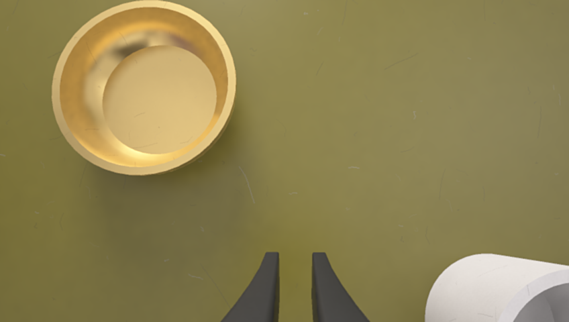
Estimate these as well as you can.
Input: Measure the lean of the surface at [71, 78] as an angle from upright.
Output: 10°
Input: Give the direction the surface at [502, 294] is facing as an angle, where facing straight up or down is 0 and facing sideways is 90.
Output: 89°
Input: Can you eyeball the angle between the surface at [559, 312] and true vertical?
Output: 1°
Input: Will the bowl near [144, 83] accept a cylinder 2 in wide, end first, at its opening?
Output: yes
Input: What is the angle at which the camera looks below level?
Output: 81°
